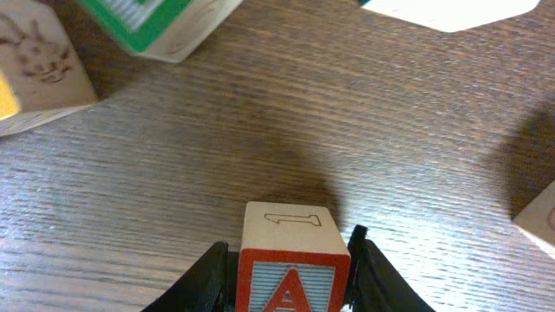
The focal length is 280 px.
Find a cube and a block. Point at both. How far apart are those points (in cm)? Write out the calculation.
Cube: at (534, 220), depth ≈ 10.2 cm
Block: at (293, 255), depth ≈ 7.3 cm
Difference in the image plane ≈ 9.0 cm
Depth difference = 10.2 - 7.3 = 2.9 cm
Total distance = √(difference in the image plane² + depth difference²) = √(9.0² + 2.9²) = 9.5 cm
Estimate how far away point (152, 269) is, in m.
0.11
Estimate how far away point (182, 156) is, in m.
0.10
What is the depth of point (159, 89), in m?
0.09
